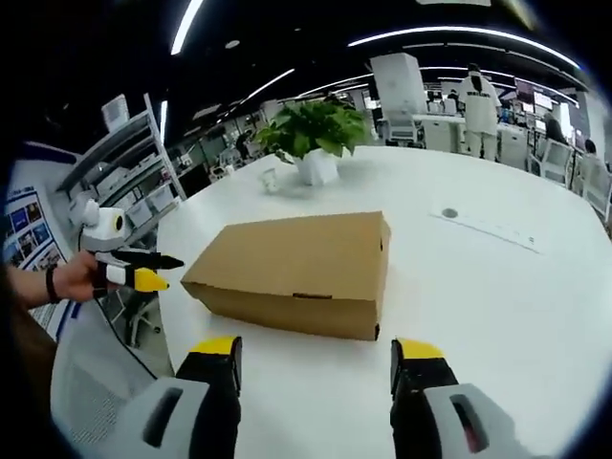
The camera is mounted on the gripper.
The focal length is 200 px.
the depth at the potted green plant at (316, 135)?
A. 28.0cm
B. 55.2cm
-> B
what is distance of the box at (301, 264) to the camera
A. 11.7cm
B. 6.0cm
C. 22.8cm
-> C
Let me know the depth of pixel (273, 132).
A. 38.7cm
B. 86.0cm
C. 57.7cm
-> C
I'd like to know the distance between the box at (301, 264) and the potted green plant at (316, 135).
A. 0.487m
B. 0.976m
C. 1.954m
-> A
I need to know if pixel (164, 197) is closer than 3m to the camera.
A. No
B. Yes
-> B
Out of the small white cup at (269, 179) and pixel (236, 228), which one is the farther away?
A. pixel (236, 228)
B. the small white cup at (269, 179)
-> B
